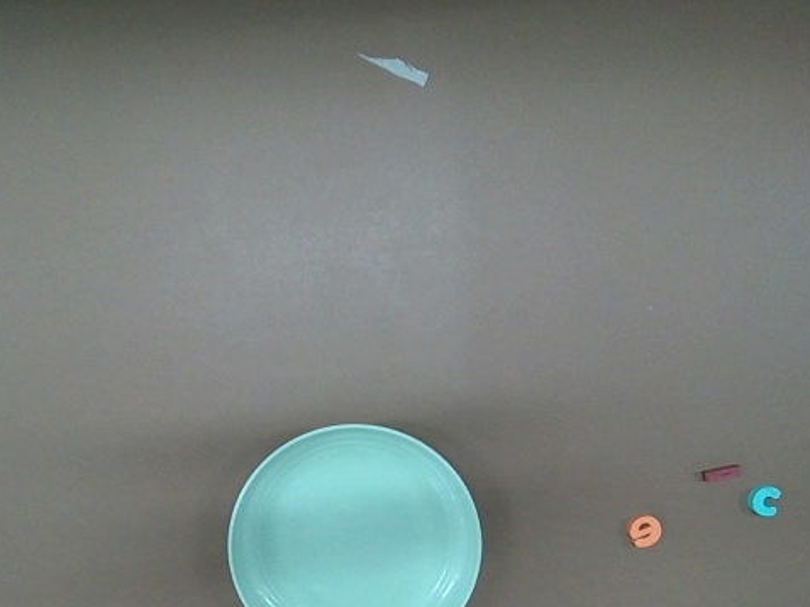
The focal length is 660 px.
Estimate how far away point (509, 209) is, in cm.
50.3
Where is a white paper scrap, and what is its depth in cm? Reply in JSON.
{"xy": [392, 63], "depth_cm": 49.0}
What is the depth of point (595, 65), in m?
0.490
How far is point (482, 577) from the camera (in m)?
0.540
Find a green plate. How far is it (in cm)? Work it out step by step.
Position in the image: (353, 538)
Endpoints: (229, 545), (480, 545)
Size in pixels = 480 - 229 = 251 px
Actual size: about 19.5 cm
Distance from the camera = focal length * actual size / size in pixels = 660 * 19.5 / 251 = 51.3 cm
